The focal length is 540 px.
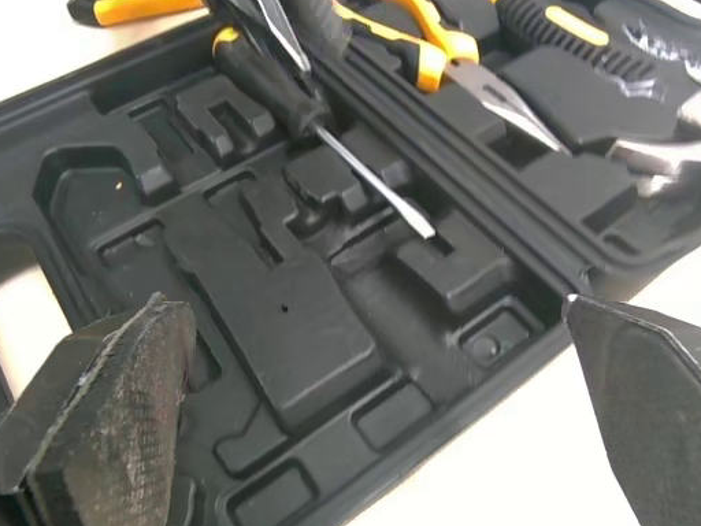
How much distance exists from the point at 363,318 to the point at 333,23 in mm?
98

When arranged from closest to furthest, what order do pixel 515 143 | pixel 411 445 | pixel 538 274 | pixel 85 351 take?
1. pixel 85 351
2. pixel 411 445
3. pixel 538 274
4. pixel 515 143

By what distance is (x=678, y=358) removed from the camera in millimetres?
68

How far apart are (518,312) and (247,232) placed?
10.5 cm

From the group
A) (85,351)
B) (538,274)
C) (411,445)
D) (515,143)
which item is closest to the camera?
(85,351)

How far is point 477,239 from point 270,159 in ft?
0.309

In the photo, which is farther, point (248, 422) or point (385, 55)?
point (385, 55)

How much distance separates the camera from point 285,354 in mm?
175

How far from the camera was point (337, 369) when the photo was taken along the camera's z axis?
173 millimetres

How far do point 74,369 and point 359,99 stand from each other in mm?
193

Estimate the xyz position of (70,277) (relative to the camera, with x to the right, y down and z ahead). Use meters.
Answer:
(-0.100, 0.005, 0.191)

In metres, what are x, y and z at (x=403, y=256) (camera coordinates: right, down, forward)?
(0.018, -0.002, 0.195)

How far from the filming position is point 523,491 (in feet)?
0.535

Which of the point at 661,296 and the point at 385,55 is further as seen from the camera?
the point at 385,55

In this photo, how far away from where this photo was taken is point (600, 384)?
0.088m

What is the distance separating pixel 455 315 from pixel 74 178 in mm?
170

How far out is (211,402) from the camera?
6.85 inches

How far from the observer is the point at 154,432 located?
7.6 cm

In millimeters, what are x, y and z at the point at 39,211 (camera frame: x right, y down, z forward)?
(-123, -20, 211)

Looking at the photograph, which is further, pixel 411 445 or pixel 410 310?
pixel 410 310

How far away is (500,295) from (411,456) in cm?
7.1

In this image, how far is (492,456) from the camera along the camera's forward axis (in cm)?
16.9

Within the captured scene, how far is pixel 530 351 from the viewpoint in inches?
6.53
